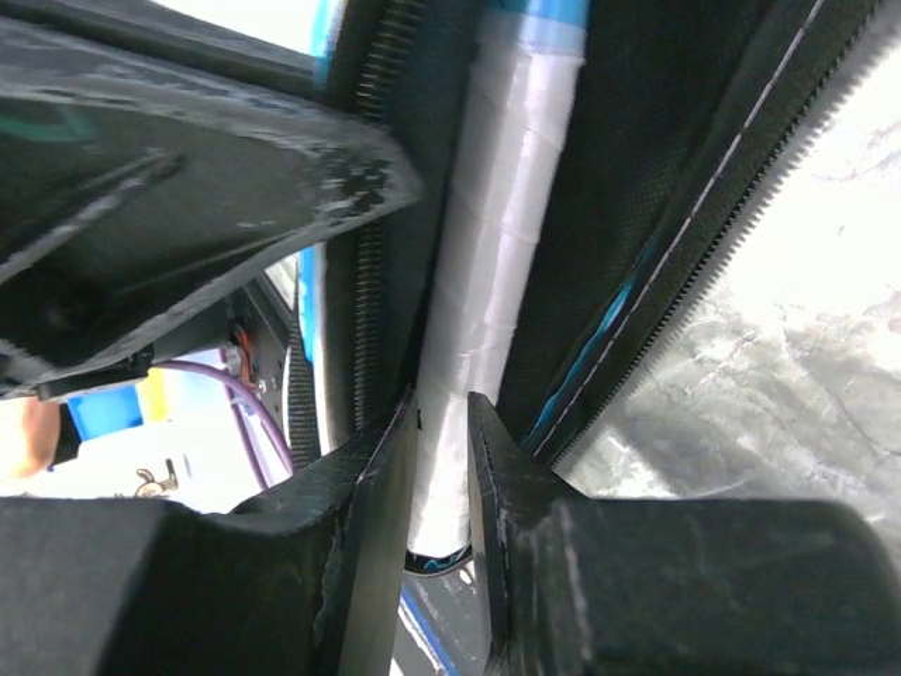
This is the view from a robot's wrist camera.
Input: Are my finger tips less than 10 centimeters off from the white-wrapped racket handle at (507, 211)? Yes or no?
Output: Yes.
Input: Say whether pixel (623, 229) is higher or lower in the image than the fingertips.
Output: Higher.
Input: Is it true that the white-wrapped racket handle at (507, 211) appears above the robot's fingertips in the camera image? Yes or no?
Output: Yes.
